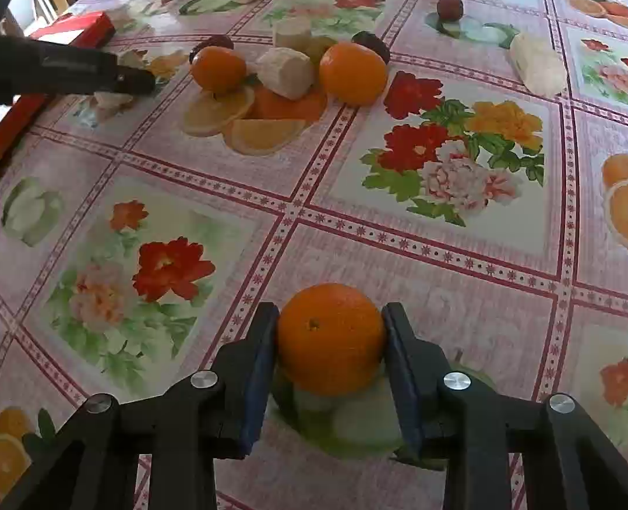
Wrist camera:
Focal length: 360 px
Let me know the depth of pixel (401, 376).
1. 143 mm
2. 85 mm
2
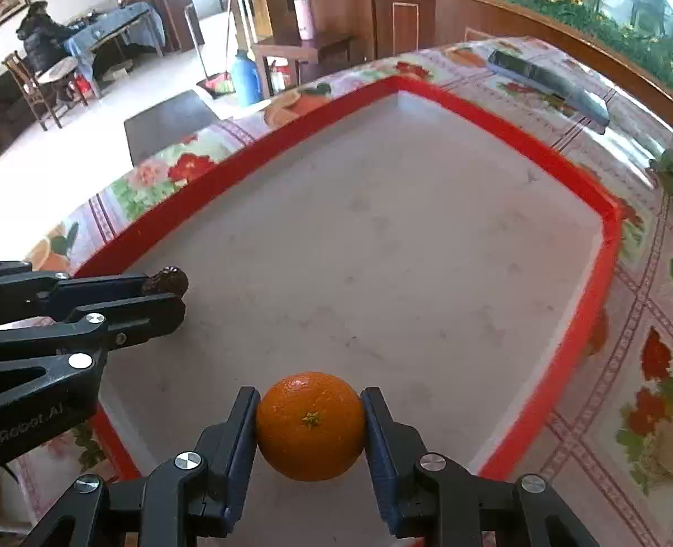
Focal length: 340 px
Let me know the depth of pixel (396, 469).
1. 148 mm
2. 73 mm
2
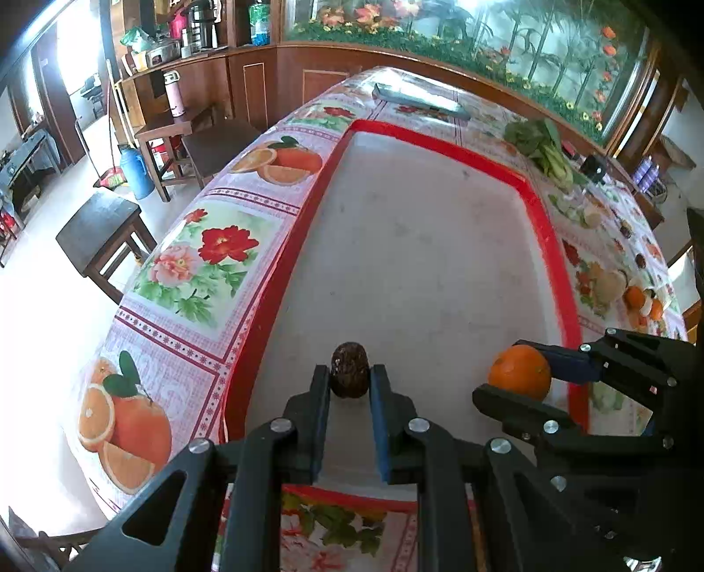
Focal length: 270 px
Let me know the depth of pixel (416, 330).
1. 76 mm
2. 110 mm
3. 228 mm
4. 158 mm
4
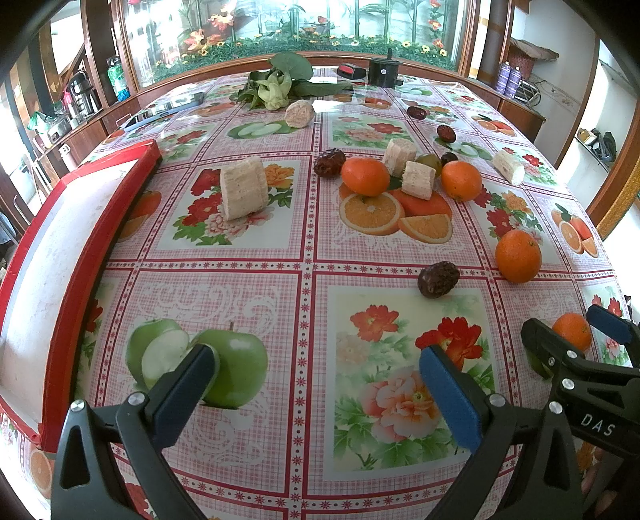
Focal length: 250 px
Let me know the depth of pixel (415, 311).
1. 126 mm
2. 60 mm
1
